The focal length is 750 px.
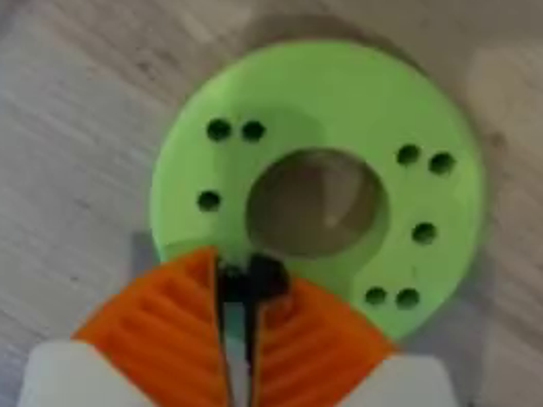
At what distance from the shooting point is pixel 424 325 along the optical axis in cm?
22.9

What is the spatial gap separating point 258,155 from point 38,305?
8.8cm

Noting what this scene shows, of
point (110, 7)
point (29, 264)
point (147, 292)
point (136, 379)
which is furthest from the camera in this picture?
point (29, 264)

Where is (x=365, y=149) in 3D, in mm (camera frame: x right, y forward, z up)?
(23, 188, 13)

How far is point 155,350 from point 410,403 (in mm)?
54

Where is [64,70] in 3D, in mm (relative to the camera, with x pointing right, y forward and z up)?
(-56, 204, 36)

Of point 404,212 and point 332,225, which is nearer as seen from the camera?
point 404,212

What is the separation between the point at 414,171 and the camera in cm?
19.0

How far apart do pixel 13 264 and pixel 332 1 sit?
11.8 centimetres

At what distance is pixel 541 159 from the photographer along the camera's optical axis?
0.704 ft

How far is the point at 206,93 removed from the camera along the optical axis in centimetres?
18.5

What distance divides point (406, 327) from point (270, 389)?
0.060m

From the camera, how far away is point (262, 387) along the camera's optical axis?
0.504 ft

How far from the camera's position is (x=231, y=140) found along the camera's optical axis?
0.612ft

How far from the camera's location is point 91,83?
0.672 feet

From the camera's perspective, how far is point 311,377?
15.8 cm

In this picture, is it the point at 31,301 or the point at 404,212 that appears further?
the point at 31,301

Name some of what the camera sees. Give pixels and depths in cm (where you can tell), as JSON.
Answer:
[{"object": "small dark screw", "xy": [254, 280]}, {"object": "flat green disc", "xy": [383, 130], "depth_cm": 18.7}]
